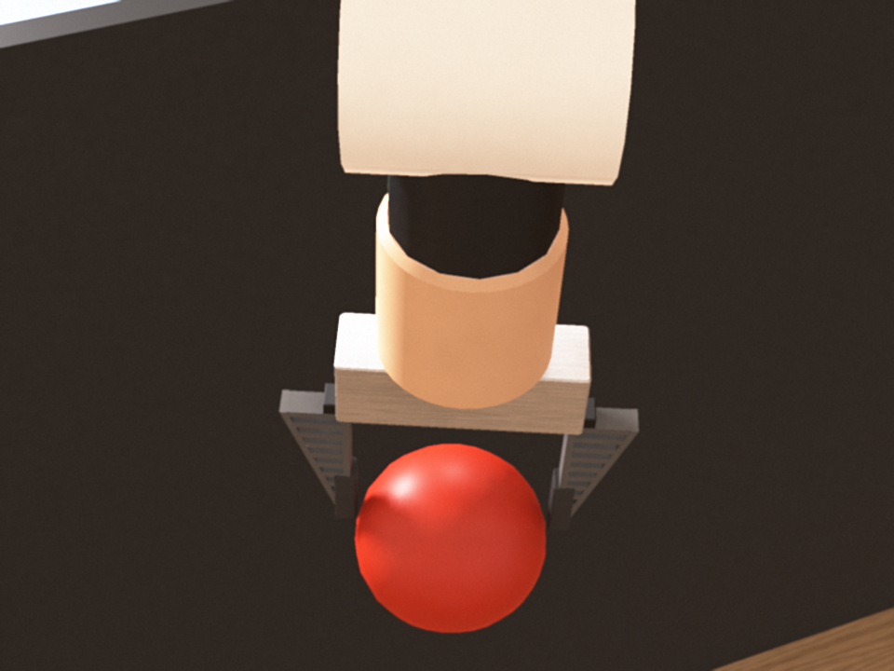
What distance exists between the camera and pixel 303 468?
1186 millimetres

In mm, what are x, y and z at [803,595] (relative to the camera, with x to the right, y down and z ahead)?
(398, 290, 1705)

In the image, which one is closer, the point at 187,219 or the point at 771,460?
the point at 187,219

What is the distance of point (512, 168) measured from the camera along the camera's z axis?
46.4cm

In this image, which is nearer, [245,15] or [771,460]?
[245,15]

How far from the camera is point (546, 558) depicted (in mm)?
1432

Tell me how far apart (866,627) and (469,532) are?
131.2 cm

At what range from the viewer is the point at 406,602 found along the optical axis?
0.634 metres

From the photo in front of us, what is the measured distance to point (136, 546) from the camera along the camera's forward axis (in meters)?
1.182

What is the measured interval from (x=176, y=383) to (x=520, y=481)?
1.533ft

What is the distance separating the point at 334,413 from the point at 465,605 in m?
0.101

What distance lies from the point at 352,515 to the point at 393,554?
0.032 meters

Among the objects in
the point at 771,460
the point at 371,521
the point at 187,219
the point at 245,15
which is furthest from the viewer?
the point at 771,460

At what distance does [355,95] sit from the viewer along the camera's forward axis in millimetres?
444

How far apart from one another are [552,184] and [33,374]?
1.962ft

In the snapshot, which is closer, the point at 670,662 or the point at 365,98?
the point at 365,98

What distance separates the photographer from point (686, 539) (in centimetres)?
150.6

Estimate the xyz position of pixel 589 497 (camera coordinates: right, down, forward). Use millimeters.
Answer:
(129, 146, 1378)

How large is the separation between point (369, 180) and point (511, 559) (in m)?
0.411

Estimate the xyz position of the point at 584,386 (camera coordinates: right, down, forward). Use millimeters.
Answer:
(51, 19, 569)

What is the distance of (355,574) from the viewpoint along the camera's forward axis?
4.360 feet

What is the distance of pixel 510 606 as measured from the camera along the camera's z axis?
64.2 cm

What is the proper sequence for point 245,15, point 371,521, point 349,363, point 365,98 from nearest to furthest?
point 365,98 → point 349,363 → point 371,521 → point 245,15
